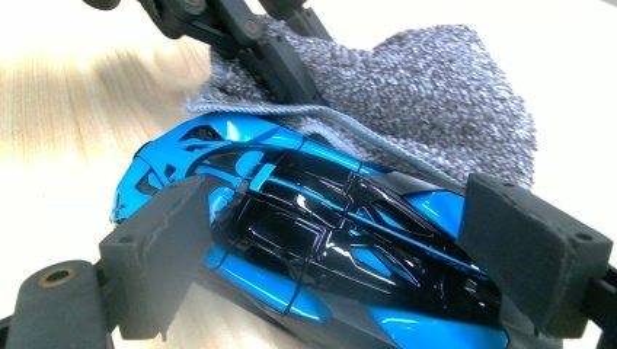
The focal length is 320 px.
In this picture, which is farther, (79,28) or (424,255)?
(79,28)

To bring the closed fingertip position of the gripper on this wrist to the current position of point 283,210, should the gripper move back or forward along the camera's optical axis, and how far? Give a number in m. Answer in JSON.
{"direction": "back", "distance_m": 0.027}

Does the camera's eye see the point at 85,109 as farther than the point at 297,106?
Yes

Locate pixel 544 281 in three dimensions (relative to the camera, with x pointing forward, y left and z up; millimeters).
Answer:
(61, -46, -21)

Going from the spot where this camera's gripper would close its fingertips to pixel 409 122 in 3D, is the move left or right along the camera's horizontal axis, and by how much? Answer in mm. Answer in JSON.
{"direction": "right", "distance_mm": 30}

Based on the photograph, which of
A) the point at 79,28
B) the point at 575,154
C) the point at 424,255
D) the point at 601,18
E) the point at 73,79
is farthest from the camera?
the point at 601,18

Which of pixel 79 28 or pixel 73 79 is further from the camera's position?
pixel 79 28

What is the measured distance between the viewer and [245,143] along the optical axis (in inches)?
4.33

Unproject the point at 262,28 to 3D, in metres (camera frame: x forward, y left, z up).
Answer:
(0.122, 0.018, 0.056)

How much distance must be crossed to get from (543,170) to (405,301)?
12.4 cm

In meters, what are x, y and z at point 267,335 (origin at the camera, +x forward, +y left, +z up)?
(0.105, 0.014, -0.054)

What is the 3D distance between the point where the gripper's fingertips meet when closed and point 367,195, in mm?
22

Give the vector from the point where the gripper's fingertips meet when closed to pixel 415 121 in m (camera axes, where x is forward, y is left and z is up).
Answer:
(0.008, -0.032, 0.027)

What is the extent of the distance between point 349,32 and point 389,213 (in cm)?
17.9

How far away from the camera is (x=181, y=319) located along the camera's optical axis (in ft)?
0.353

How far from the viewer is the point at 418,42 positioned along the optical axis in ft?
0.429

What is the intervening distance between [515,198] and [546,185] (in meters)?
0.102

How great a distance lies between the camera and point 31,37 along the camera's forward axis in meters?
0.215

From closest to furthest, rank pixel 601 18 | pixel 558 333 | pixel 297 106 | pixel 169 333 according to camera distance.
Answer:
pixel 558 333 < pixel 169 333 < pixel 297 106 < pixel 601 18

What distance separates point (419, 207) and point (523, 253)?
0.097 feet

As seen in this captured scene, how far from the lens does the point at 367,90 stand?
121 millimetres

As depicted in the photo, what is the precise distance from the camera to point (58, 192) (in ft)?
0.453

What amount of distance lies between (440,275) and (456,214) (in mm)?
20

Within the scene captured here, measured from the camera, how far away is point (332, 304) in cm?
7.6

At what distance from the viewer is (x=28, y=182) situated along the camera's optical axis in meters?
0.141

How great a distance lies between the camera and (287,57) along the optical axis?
122 millimetres
